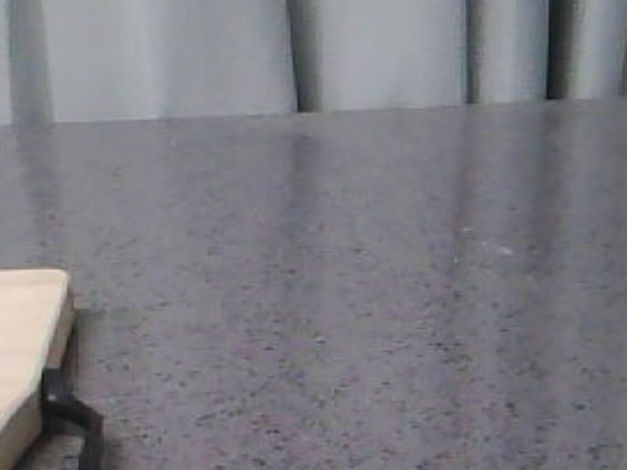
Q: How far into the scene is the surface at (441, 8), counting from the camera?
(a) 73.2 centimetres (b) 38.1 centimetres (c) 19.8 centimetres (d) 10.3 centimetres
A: a
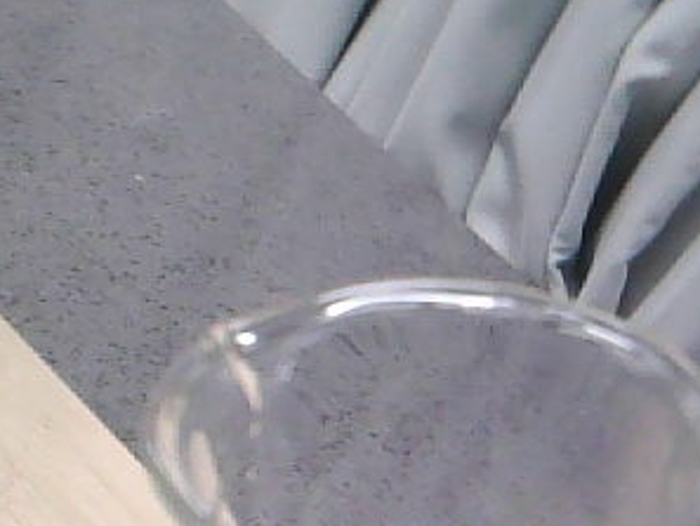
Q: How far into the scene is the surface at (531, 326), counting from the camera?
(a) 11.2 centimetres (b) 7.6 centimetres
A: a
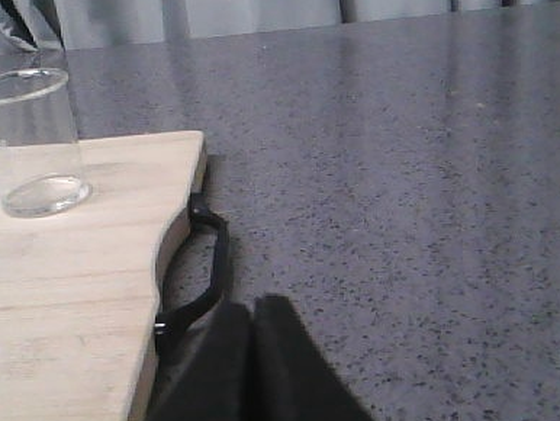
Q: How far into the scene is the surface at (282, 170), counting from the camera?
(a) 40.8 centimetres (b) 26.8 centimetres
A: a
